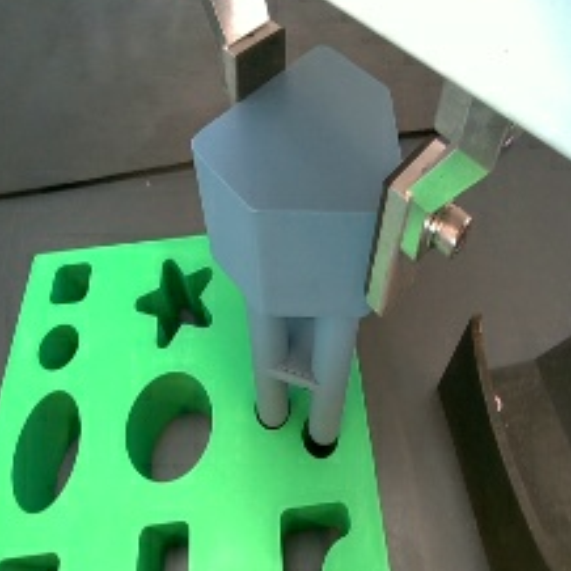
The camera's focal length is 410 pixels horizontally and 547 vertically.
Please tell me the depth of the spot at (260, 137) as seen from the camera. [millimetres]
143 mm.
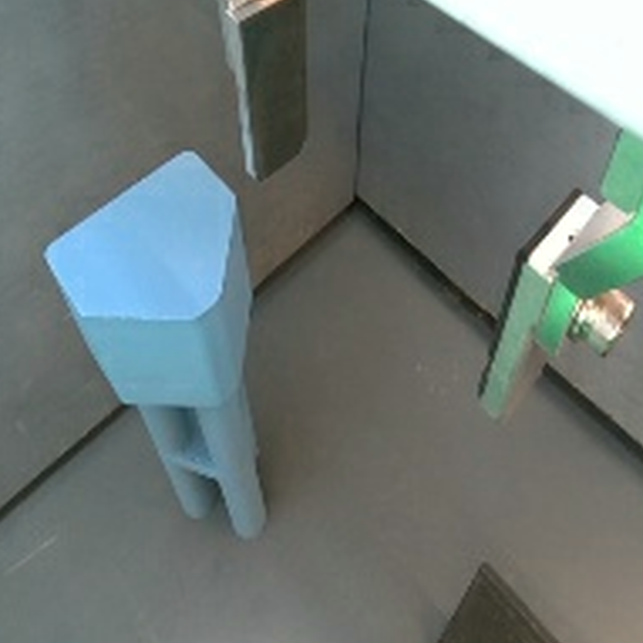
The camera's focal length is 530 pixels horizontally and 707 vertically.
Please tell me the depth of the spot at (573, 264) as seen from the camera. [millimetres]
100 mm.
